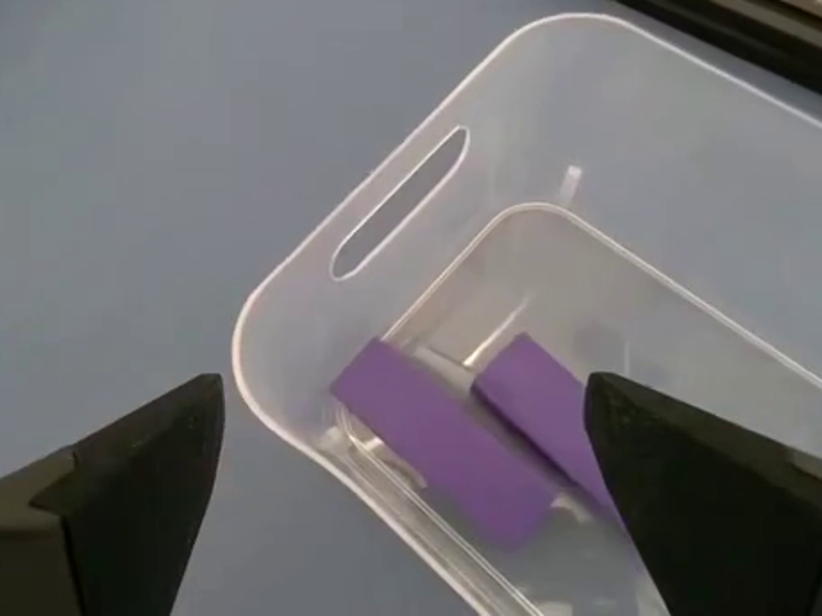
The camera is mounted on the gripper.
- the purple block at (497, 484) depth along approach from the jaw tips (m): 0.047
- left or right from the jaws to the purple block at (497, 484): right
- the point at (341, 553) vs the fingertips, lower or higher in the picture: lower
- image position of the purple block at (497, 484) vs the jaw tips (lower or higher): lower
